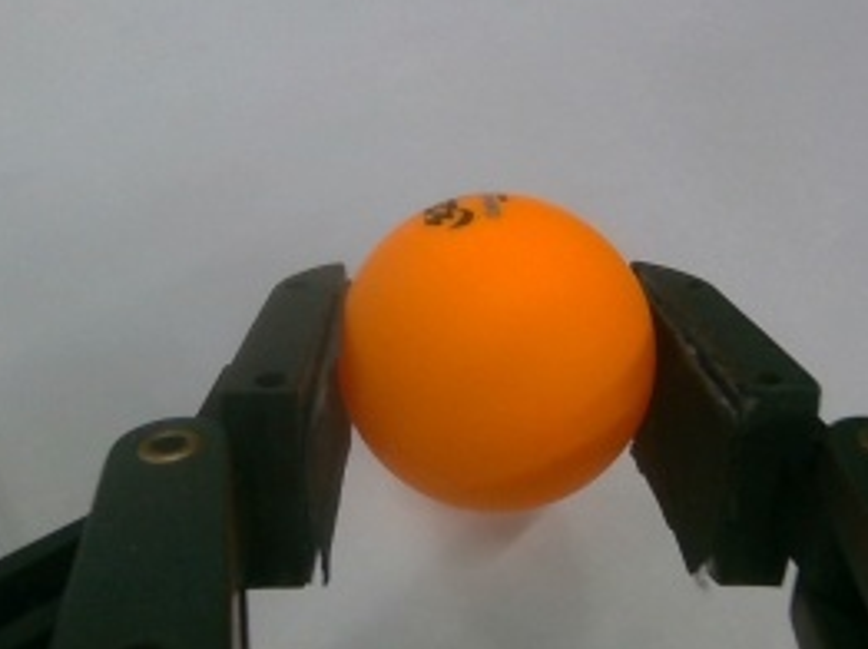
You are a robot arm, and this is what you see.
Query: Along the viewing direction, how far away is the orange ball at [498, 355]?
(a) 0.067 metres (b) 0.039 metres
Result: (a)
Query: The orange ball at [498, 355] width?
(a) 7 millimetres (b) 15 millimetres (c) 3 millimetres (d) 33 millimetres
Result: (d)
